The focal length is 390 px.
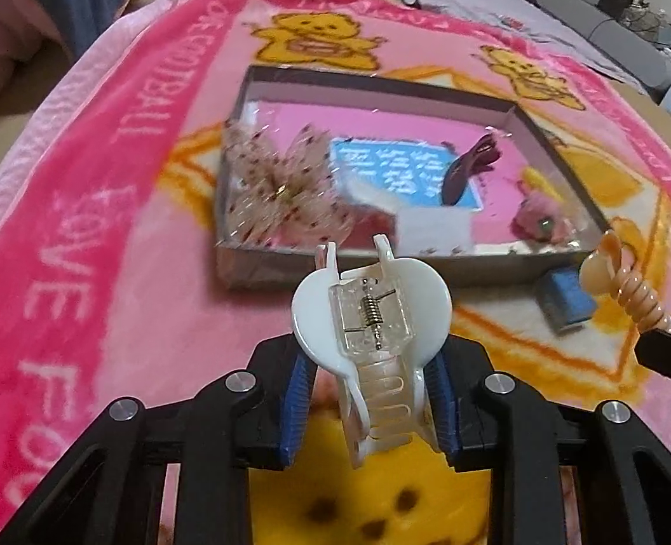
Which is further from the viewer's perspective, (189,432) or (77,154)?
(77,154)

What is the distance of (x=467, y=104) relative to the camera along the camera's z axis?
386 millimetres

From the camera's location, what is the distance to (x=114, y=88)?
0.33 metres

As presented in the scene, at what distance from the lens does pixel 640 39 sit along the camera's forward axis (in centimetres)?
121.7

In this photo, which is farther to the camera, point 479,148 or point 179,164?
point 479,148

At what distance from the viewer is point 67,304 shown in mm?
197

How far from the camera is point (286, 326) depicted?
8.64 inches

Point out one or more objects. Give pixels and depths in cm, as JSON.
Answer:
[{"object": "grey tray", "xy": [242, 265], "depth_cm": 21.2}, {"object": "sheer bow", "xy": [283, 199], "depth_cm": 24.6}]

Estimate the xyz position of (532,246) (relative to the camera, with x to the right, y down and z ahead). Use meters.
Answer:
(0.162, -0.018, 0.293)

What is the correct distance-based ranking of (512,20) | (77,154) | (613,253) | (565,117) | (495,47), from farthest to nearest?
(512,20) > (495,47) > (565,117) > (77,154) > (613,253)

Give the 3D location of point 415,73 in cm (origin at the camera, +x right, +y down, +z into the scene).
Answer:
(10.4, -25.9, 45.7)

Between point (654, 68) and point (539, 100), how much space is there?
1483mm

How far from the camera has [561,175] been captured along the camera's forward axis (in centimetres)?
33.0

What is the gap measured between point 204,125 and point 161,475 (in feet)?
1.03

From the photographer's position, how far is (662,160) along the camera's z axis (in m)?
0.49

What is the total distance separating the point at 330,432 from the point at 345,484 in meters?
0.03

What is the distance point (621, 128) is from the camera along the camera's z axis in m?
0.53

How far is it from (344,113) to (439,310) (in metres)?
0.32
